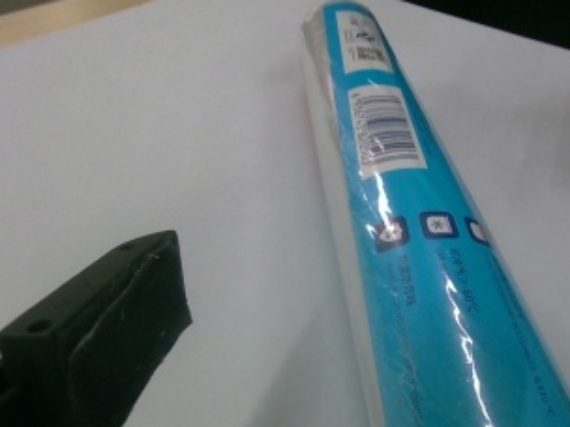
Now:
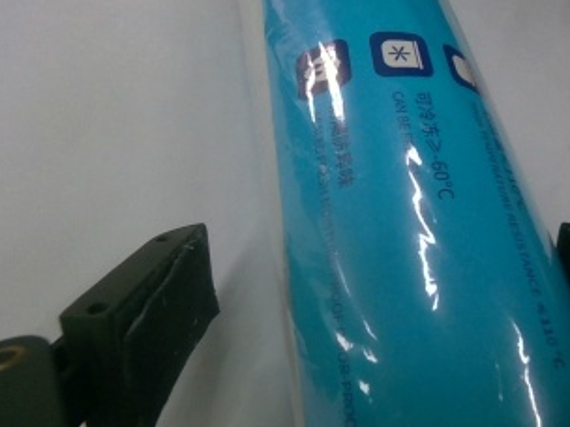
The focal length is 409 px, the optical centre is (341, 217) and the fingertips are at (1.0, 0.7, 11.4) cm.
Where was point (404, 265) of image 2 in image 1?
[453, 354]
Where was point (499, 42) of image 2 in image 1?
[502, 202]
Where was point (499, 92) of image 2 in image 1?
[505, 240]
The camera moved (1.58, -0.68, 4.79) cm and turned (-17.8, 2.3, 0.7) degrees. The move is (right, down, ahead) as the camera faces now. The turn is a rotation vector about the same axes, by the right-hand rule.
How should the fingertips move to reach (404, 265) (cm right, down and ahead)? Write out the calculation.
Same point in image 1: (453, 354)
Lens distortion: small
With the camera's turn undone = (453, 354) rotated by (17.8, -2.3, -0.7) degrees = (431, 220)
Parallax in y = 220 - 265 = -45 px
Pixels from centre = 220 - 217 = 3 px
Depth = (focal length · move down - pixels from centre · move ahead) / parallax = (409 · (-0.68) - 3 · 4.79) / (-45) = (-278.12 - 14.37) / (-45) = -292.49 / (-45) = 6.5 cm
Right of the camera = (x - centre x) · depth / focal length = (404 - 341) · 6.5 / 409 = 1.0 cm
Down from the camera = (y - centre y) · depth / focal length = (265 - 217) · 6.5 / 409 = 0.8 cm
Offset = (right, down, depth) - fingertips = (1.0, 0.8, 6.5) - (1.0, 0.7, 11.4) = (0.0, 0.1, -4.9) cm
Between the fingers? maybe
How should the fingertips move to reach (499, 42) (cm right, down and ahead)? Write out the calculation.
Same point in image 1: (502, 202)
Lens distortion: small
With the camera's turn undone = (502, 202) rotated by (17.8, -2.3, -0.7) degrees = (492, 68)
Parallax in y = 68 - 42 = 26 px
Pixels from centre = 68 - 217 = -149 px
Depth = (focal length · move down - pixels from centre · move ahead) / parallax = (409 · (-0.68) - (-149) · 4.79) / 26 = (-278.12 - (-713.71)) / 26 = 435.59 / 26 = 16.8 cm
Right of the camera ≈ 6.6 cm
Down from the camera ≈ -7.3 cm
Offset = (right, down, depth) - fingertips = (6.6, -7.3, 16.8) - (1.0, 0.7, 11.4) = (5.6, -8.0, 5.4) cm
Between the fingers? no
